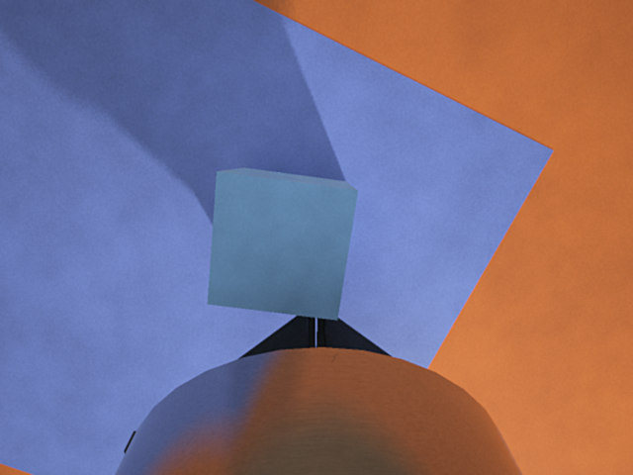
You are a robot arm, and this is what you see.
**Question:** Estimate the distance between the camera and the block at <280, 242>. Answer in m.
**Answer:** about 0.10 metres

**Question:** Which would the camera see as farther away: the surface at <487, 338> or the surface at <292, 68>?
**Answer:** the surface at <487, 338>

**Question:** In this picture, how far from the camera is the surface at <516, 91>, in m?
**Answer:** about 0.13 metres

**Question:** The surface at <587, 60> — depth, in m?
**Answer:** about 0.13 metres

